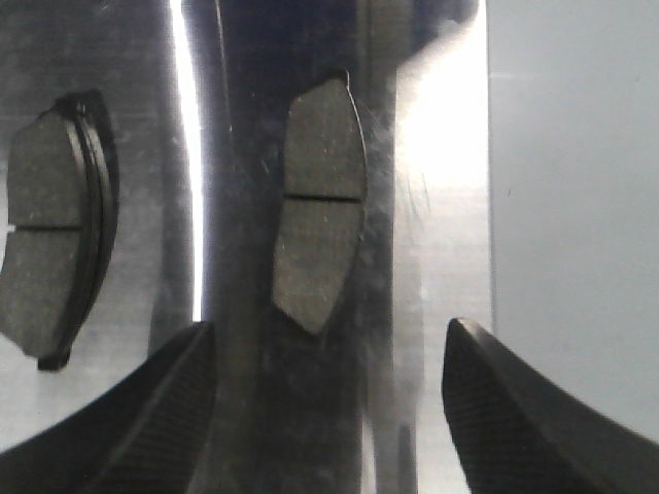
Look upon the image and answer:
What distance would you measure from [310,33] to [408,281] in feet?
0.37

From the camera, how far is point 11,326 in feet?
0.69

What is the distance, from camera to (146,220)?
22.0cm

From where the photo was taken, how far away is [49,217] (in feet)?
0.70

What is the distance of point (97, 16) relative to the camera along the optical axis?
0.745ft

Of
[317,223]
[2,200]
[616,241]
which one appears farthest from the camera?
[616,241]

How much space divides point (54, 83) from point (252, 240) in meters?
0.11

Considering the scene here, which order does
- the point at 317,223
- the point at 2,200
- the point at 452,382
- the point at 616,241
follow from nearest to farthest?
the point at 452,382, the point at 317,223, the point at 2,200, the point at 616,241

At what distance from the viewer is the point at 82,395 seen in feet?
0.73

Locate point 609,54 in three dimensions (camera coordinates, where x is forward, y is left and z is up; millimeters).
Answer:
(895, -491, 312)

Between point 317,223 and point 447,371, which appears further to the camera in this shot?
point 317,223

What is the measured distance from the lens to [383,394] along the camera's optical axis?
209mm

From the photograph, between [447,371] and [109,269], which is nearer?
[447,371]

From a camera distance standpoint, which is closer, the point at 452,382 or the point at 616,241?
the point at 452,382

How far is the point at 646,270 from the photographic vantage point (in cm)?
87.7

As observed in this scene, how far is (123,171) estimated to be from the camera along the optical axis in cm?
22.2

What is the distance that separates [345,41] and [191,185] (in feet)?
0.30

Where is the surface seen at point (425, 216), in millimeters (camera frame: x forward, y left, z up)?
(209, -40, 6)

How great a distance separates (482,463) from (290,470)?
0.14 meters

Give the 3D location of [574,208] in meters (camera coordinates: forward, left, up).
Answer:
(0.886, -0.426, 0.041)

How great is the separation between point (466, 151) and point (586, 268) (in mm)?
786

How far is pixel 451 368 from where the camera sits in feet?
0.35

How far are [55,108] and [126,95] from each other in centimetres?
3.1
